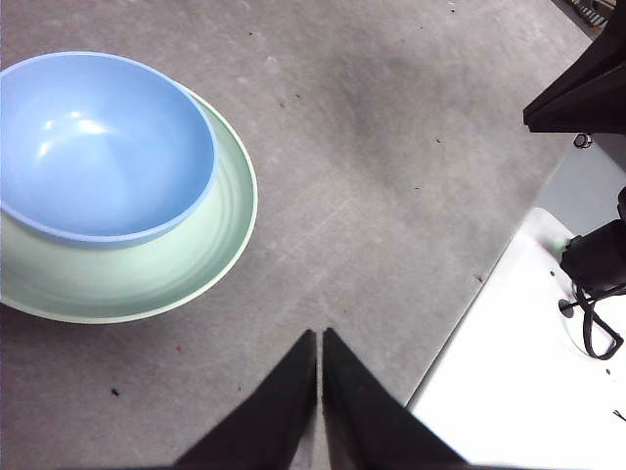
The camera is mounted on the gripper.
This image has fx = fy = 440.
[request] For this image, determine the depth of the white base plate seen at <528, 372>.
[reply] Somewhere near 400 millimetres.
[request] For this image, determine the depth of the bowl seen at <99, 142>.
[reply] Somewhere near 290 millimetres.
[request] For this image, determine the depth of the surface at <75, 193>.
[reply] Somewhere near 278 millimetres.
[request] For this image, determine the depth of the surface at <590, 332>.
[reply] Somewhere near 450 millimetres.
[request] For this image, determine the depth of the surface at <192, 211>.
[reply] Somewhere near 269 millimetres.
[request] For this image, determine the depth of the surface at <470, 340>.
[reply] Somewhere near 390 millimetres.
